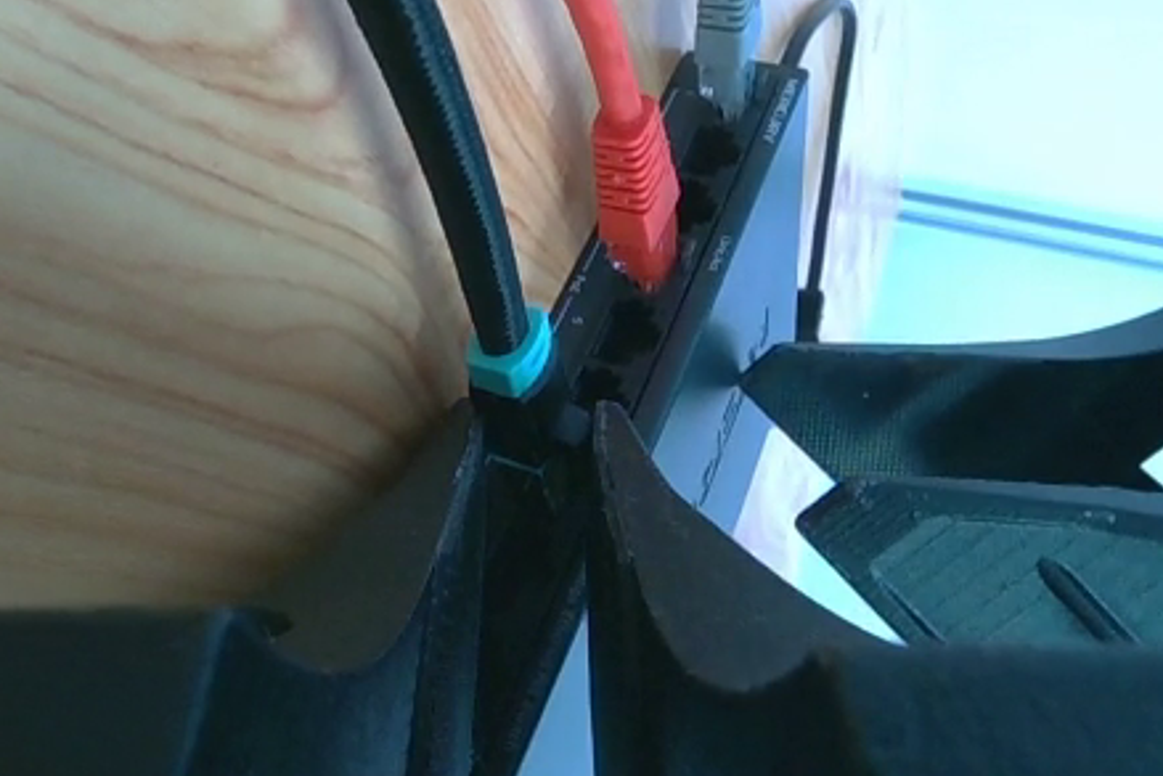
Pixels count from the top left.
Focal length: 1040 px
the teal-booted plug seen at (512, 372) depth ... 12.8 cm
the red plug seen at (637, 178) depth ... 15.6 cm
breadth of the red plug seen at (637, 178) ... 1.3 cm
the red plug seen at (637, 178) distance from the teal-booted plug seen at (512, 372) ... 4.3 cm
